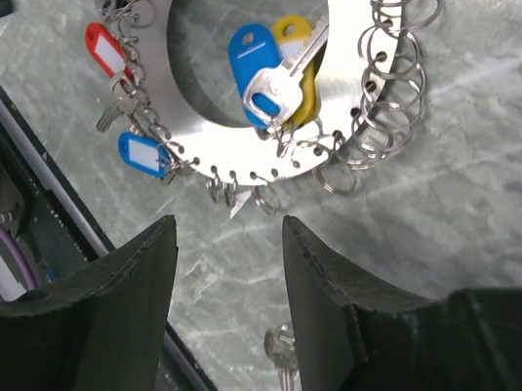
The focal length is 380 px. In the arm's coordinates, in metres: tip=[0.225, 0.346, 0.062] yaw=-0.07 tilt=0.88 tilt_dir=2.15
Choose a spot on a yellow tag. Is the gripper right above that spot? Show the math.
Yellow tag: at (291, 31)
Spot straight below the gripper: (289, 197)
Gap right in the image ≈ 0.002 m
Gap up in the image ≈ 0.076 m
Image right, in the arm's axes = (cos(yaw), sin(yaw)) = (cos(-0.07), sin(-0.07)) = (0.998, -0.070)
Image up, in the arm's axes = (-sin(yaw), cos(yaw)) = (0.070, 0.998)
Move = gap right × image right + gap up × image up = 0.002 × (0.998, -0.070) + 0.076 × (0.070, 0.998) = (0.007, 0.076) m
New position = tip + move = (0.225, 0.346) + (0.007, 0.076) = (0.232, 0.422) m
Length of the move = √(0.007² + 0.076²) = 0.076 m
Lined up (within 0.02 m)? 0.076 ≥ 0.02, so no
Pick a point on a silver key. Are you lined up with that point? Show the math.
Silver key: at (278, 83)
Spot straight below the gripper: (289, 197)
Gap right in the image ≈ 0.003 m
Gap up in the image ≈ 0.054 m
Image right, in the arm's axes = (cos(yaw), sin(yaw)) = (cos(-0.07), sin(-0.07)) = (0.998, -0.070)
Image up, in the arm's axes = (-sin(yaw), cos(yaw)) = (0.070, 0.998)
Move = gap right × image right + gap up × image up = 0.003 × (0.998, -0.070) + 0.054 × (0.070, 0.998) = (0.007, 0.054) m
New position = tip + move = (0.225, 0.346) + (0.007, 0.054) = (0.232, 0.400) m
Length of the move = √(0.007² + 0.054²) = 0.054 m
Lined up (within 0.02 m)? 0.054 ≥ 0.02, so no
